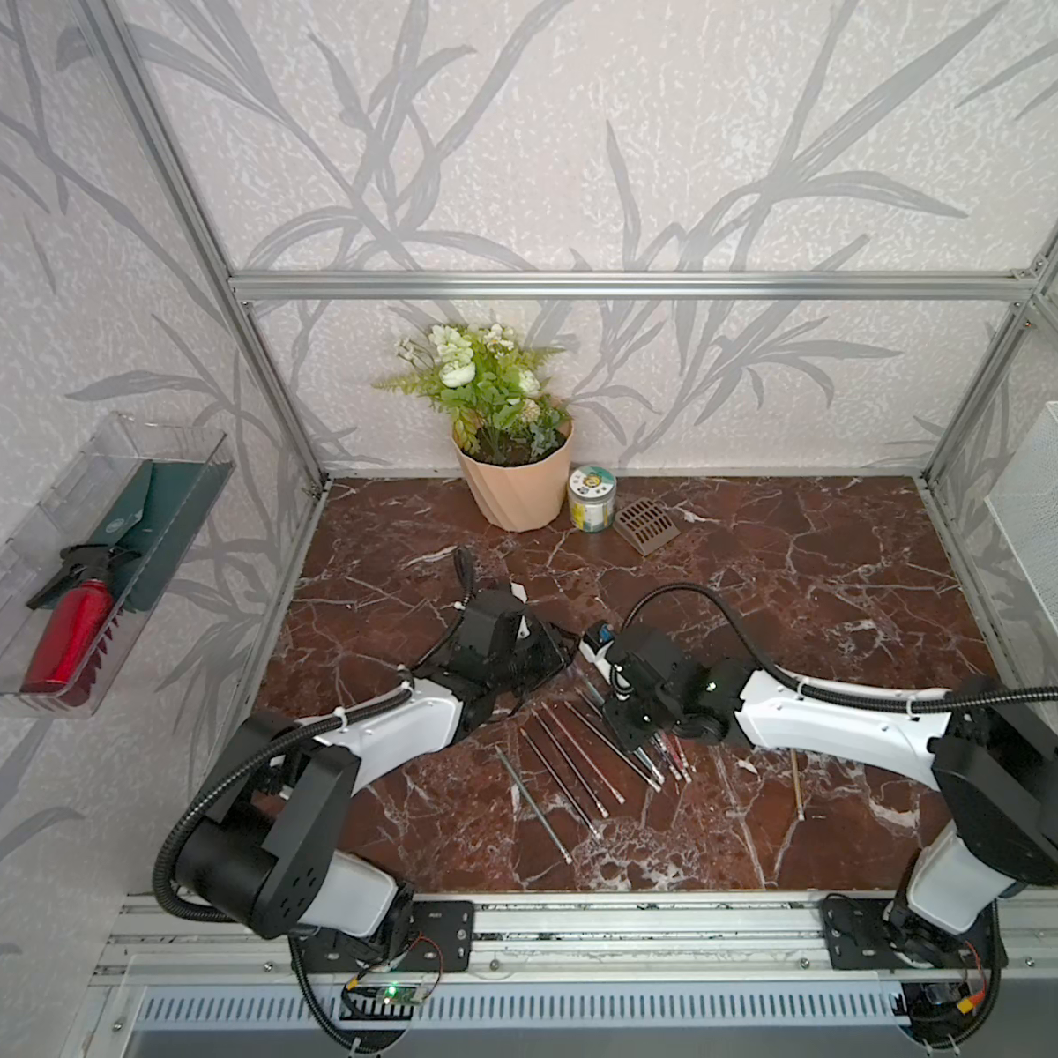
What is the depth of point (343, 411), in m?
1.161
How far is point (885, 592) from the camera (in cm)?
106.8
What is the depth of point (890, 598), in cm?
105.9
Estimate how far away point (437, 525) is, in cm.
115.9
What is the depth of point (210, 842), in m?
0.446
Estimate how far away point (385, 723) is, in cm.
54.8
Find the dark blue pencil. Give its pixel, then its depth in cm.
(556, 780), 86.6 cm
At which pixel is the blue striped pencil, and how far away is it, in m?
(581, 782), 0.865 m
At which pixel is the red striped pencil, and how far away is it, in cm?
(584, 755), 88.7 cm
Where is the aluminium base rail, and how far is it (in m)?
(1052, 931), 0.764 m
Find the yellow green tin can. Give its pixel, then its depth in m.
(592, 489), 1.092 m
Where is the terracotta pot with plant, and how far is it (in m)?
(512, 440), 1.059 m
